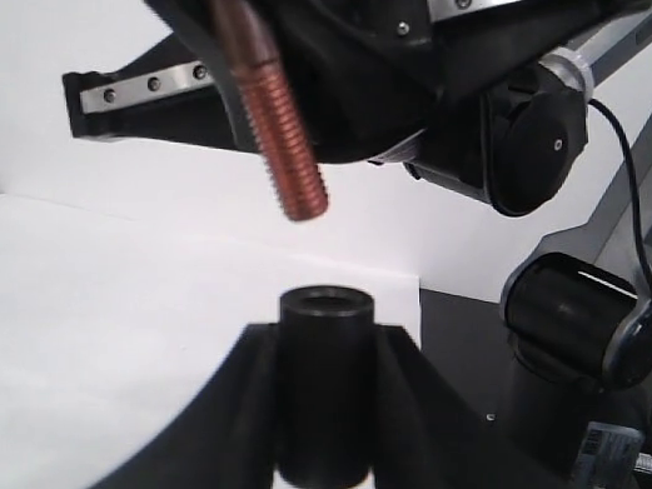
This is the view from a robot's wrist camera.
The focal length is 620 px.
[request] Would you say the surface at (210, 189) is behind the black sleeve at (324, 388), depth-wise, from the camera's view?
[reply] Yes.
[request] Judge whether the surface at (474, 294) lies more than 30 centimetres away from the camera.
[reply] Yes.
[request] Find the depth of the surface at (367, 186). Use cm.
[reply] 73.7 centimetres.
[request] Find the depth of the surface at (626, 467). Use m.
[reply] 0.473 metres.
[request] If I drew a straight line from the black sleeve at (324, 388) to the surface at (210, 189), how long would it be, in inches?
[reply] 26.7 inches.
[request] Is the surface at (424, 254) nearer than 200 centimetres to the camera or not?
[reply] Yes.
